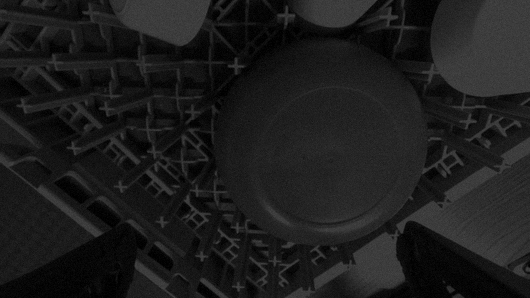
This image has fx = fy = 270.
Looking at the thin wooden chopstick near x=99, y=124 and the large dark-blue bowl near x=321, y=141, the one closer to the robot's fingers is the large dark-blue bowl.
